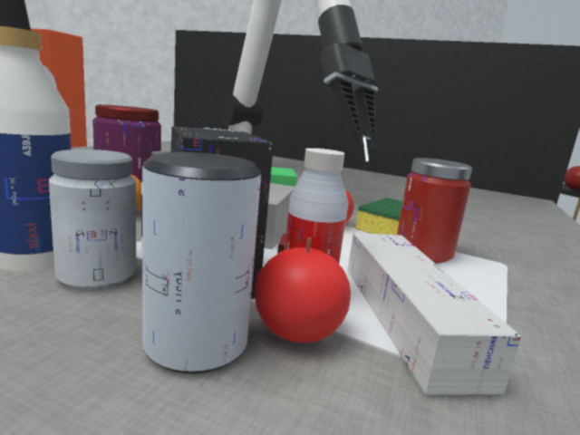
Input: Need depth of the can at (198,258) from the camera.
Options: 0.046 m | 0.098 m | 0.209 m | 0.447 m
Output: 0.209 m
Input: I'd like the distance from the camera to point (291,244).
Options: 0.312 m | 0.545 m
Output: 0.312 m
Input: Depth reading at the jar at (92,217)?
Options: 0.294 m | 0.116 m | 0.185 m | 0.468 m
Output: 0.294 m
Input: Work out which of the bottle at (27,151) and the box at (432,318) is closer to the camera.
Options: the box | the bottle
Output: the box
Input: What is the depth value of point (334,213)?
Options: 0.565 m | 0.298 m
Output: 0.298 m
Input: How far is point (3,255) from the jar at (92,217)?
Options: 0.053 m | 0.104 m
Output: 0.104 m
